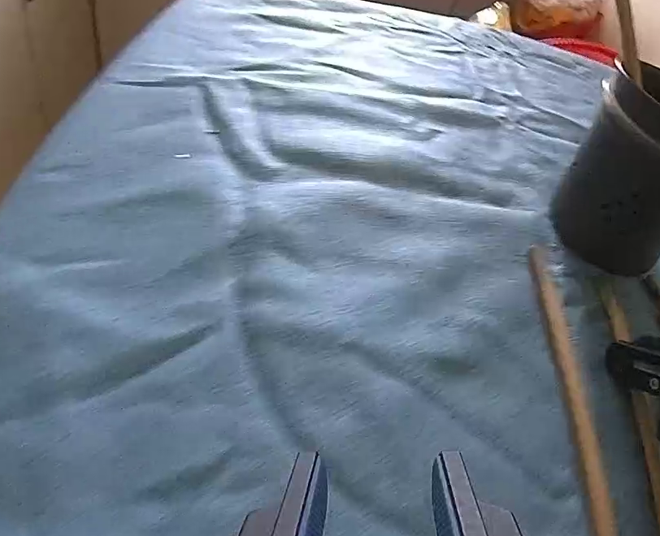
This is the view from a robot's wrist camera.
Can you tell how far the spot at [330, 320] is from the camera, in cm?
Approx. 20.6 cm.

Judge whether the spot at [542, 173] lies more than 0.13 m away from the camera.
Yep.

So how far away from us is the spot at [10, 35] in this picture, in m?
Approx. 0.929 m.

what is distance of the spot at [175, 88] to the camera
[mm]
Approx. 320 mm.

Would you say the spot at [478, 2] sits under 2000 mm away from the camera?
Yep.

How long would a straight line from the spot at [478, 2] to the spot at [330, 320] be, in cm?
Approx. 139.8 cm.

